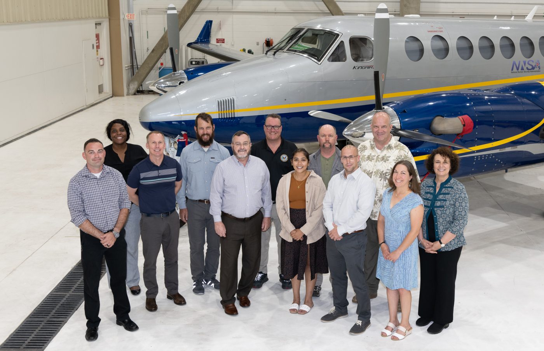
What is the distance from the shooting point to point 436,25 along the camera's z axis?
33.8 feet

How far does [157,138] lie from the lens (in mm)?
5391

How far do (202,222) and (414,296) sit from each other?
2.46 meters

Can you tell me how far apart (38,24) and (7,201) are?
7467mm

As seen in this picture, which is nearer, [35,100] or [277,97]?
[277,97]

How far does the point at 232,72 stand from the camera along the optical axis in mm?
9305

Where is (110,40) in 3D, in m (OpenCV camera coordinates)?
(-5.97, -5.00, 20.33)

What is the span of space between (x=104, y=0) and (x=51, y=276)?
610 inches

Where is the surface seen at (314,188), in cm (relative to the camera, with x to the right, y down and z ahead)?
(41, 12, 527)

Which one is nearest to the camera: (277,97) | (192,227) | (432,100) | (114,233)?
(114,233)

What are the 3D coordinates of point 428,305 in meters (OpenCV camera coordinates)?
(1.50, 1.25, 5.29)

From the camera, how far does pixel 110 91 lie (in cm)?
2067

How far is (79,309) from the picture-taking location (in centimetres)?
571

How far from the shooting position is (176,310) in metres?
5.67

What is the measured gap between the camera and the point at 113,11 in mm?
20062

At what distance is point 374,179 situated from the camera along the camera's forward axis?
545cm

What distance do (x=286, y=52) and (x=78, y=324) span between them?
6.21 m

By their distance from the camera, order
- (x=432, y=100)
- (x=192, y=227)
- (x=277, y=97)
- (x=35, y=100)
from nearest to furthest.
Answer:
(x=192, y=227) < (x=432, y=100) < (x=277, y=97) < (x=35, y=100)

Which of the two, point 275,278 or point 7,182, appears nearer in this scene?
point 275,278

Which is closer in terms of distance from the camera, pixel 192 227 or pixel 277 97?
pixel 192 227

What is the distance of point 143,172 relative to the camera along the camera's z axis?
541 cm

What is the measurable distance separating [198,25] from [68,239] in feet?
48.7

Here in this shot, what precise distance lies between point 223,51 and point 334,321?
11569 millimetres
